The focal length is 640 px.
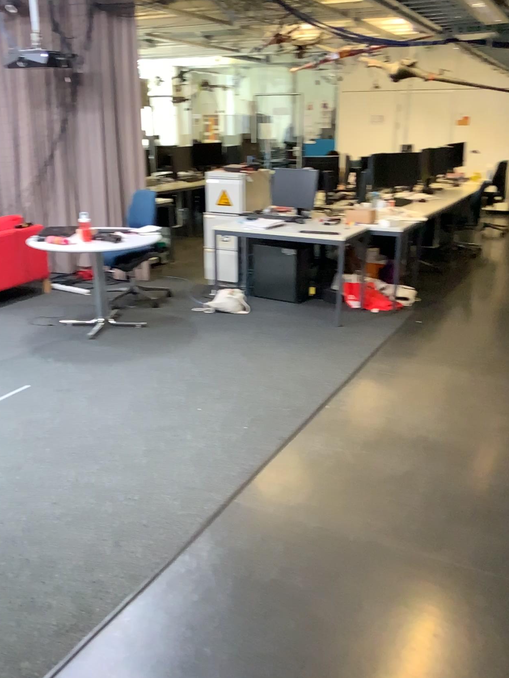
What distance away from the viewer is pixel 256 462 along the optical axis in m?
3.12

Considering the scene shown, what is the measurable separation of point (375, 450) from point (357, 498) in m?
0.46

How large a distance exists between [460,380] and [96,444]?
2.27 m

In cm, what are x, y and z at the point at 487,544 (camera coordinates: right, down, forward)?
(91, 80, 251)

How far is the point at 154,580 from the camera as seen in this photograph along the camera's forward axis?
7.57 feet

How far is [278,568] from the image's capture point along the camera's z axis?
7.83 ft

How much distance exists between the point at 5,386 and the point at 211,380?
50.1 inches

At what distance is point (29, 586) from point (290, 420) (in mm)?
1676

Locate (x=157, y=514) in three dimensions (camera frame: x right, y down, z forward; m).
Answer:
(-0.41, 0.74, 2.71)

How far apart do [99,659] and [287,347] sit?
116 inches

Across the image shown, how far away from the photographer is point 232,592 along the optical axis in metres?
2.26

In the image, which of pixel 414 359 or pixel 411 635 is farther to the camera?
pixel 414 359

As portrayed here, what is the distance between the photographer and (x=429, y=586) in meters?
2.28

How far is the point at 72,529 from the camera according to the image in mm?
2600

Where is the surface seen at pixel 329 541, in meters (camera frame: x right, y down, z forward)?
(0.30, 0.80, 2.54)

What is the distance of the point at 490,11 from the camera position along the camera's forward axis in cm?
342

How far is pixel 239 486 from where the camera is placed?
9.57 feet

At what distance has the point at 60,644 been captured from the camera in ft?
6.63

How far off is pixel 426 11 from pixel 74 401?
300 centimetres

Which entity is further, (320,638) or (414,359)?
(414,359)
